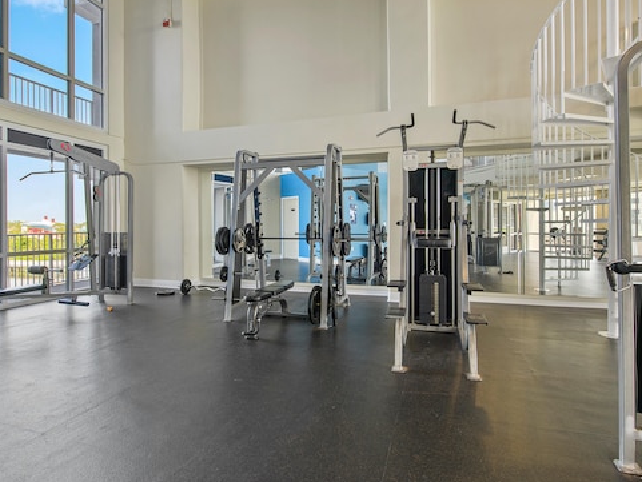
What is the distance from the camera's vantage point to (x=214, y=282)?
7096 mm

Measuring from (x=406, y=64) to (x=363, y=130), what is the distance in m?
1.10

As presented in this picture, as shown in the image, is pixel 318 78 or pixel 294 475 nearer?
pixel 294 475

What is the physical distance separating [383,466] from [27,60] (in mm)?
6875

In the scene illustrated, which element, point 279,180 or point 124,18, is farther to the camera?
point 279,180

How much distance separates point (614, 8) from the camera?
313cm

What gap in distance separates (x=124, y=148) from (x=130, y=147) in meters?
0.12

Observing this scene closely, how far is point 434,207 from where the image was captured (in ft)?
12.9

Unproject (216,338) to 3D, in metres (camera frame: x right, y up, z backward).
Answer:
(-1.05, -0.98, -3.93)

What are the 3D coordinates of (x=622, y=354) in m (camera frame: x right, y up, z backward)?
(1.35, -0.51, -1.80)

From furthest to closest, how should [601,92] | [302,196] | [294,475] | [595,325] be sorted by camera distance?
[302,196] > [595,325] > [601,92] > [294,475]

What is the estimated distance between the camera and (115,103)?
700 cm

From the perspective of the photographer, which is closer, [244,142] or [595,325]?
[595,325]

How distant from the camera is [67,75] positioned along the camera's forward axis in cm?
612

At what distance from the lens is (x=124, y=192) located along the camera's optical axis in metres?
7.12

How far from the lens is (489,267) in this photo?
30.4 feet

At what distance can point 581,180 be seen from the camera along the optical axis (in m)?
4.26

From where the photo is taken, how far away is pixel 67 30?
6.14m

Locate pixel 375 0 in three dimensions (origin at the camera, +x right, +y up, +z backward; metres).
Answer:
(0.87, 3.86, -6.12)

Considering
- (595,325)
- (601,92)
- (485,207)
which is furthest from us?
(485,207)

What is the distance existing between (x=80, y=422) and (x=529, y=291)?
6136 millimetres

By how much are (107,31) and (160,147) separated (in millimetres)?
2313

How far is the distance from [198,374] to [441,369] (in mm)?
1878
